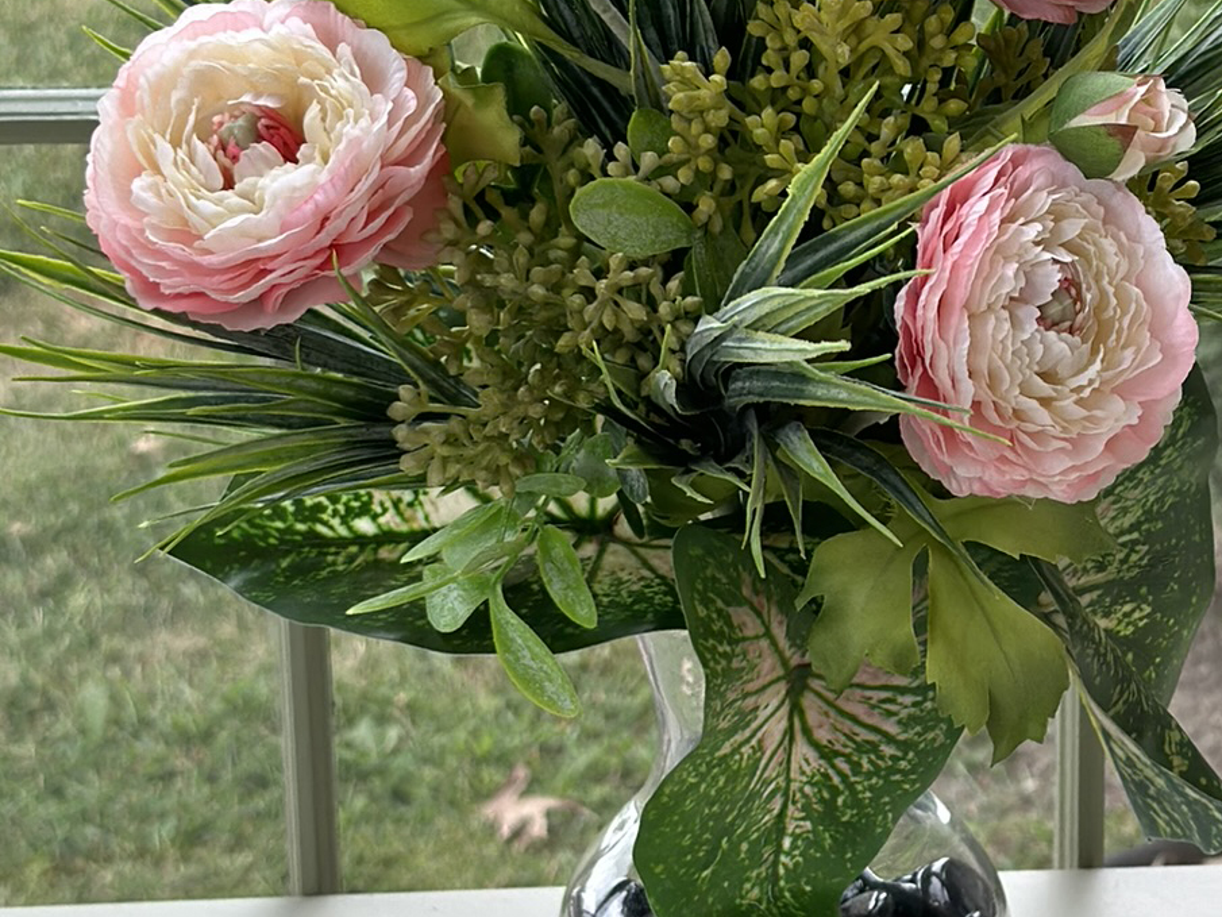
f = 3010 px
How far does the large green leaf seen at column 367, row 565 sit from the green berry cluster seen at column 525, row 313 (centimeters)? 13.5 centimeters
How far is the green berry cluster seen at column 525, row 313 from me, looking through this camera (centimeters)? 77.1 centimeters
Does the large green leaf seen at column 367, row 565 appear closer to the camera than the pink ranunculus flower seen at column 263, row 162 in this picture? no
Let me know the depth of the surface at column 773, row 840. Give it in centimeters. 80.7 centimeters
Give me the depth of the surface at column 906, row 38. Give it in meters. 0.762 meters
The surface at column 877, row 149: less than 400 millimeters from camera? no
